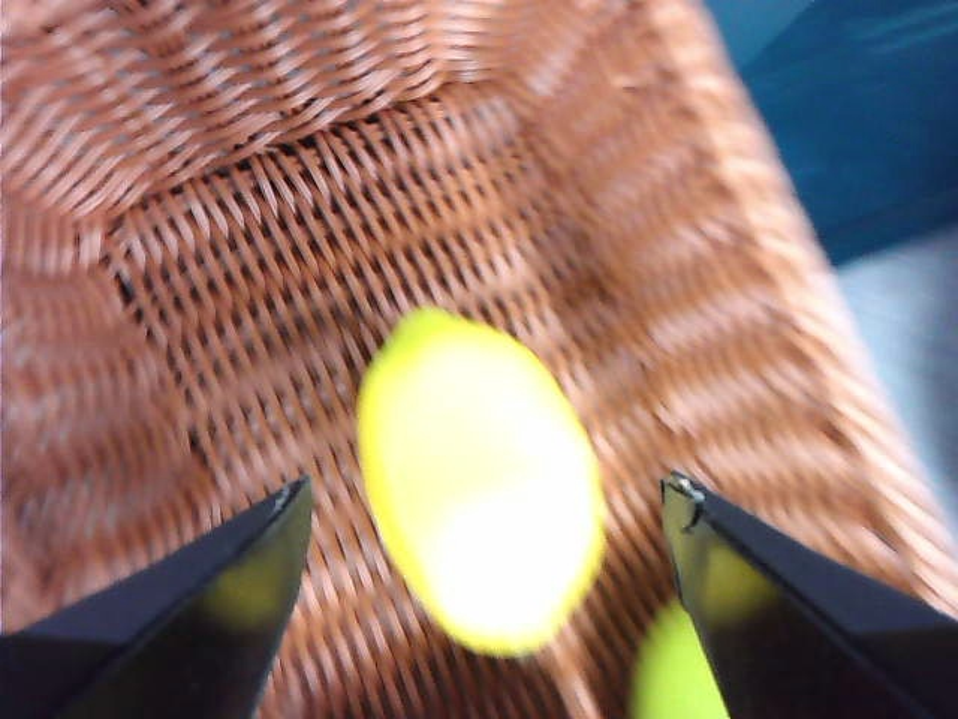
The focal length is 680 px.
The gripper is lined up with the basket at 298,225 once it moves 6.0cm left and 3.6cm up.
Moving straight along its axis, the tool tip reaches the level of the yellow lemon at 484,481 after 3.1cm.
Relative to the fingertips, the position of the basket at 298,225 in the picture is higher.
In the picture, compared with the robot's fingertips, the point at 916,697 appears lower.
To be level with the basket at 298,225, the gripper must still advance 10.7cm.
